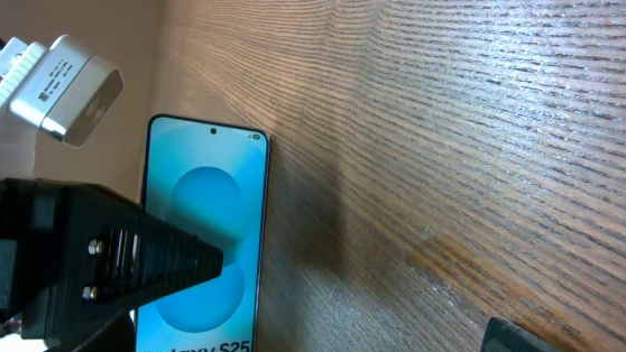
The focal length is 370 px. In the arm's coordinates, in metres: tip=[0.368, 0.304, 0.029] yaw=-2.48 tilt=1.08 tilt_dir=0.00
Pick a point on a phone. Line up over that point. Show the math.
Phone: pixel (206, 156)
Going straight down, the gripper lands at: (419, 318)
Error right in the image: about -0.112 m
Error up in the image: about 0.073 m
Image right, in the arm's axes = (cos(yaw), sin(yaw)) = (cos(-2.48), sin(-2.48)) = (-0.789, -0.614)
Image up, in the arm's axes = (-sin(yaw), cos(yaw)) = (0.614, -0.789)
Move = error right * image right + error up * image up = -0.112 * (-0.789, -0.614) + 0.073 * (0.614, -0.789) = (0.133, 0.011) m
Goal = tip + move = (0.368, 0.304) + (0.133, 0.011) = (0.501, 0.315) m
Length of the move = sqrt(0.133^2 + 0.011^2) = 0.133 m
Lined up before the move (within 0.02 m)? 0.133 >= 0.02, so no
